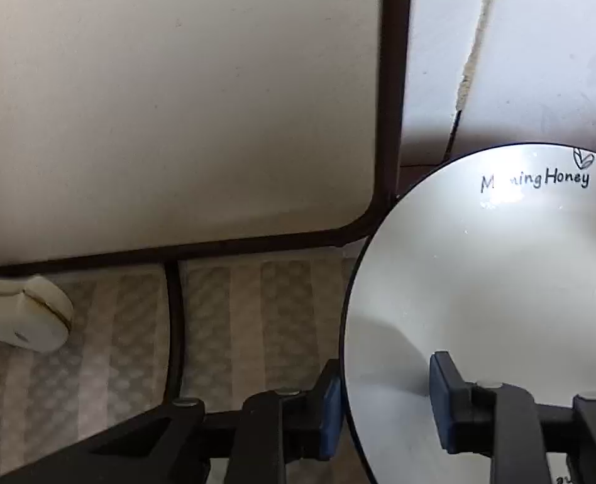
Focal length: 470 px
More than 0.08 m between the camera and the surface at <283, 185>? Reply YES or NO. YES
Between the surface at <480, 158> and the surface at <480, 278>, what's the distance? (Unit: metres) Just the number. 0.048
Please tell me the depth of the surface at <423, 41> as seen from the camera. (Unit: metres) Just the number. 0.172
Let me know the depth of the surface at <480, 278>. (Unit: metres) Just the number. 0.168
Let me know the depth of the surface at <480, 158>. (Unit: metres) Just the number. 0.175
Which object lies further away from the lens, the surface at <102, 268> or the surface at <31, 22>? surface at <102, 268>
